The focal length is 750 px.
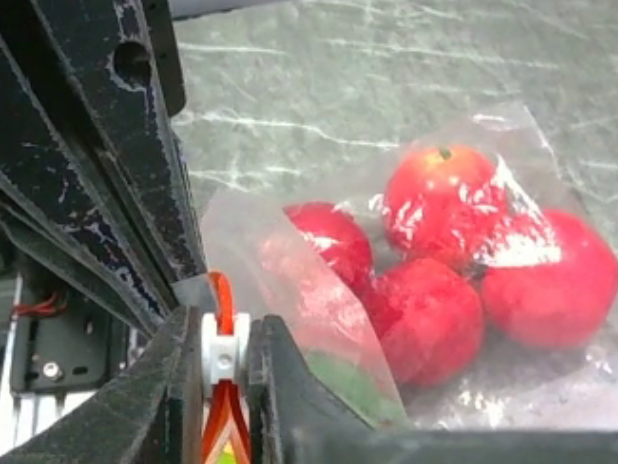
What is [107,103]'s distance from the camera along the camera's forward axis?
0.458ft

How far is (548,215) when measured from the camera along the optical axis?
0.440 metres

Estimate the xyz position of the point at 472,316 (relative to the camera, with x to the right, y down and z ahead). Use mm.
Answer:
(93, 48, 434)

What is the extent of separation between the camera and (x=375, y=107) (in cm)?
59.8

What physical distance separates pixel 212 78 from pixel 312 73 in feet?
0.285

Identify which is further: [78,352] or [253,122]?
[253,122]

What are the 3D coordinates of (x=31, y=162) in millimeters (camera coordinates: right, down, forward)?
(-52, -13, 137)

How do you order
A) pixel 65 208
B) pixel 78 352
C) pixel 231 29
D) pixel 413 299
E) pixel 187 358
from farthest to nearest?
pixel 231 29 > pixel 78 352 > pixel 413 299 > pixel 65 208 > pixel 187 358

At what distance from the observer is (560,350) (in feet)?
1.548

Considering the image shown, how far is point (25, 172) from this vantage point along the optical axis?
13.7cm

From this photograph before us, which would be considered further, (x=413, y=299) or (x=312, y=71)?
(x=312, y=71)

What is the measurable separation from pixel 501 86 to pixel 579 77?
59mm

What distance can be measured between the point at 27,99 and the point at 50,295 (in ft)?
1.370

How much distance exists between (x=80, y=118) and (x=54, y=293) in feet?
1.342

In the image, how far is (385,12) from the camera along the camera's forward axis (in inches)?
25.71

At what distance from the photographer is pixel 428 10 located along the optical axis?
2.124ft

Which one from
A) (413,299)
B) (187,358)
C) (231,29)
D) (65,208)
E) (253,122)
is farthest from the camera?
(231,29)

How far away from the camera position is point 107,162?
5.70 inches

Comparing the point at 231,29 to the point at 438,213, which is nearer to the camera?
the point at 438,213

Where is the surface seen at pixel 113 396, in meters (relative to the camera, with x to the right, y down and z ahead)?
(-0.025, 0.021, 0.092)

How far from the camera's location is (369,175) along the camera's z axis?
1.843 ft
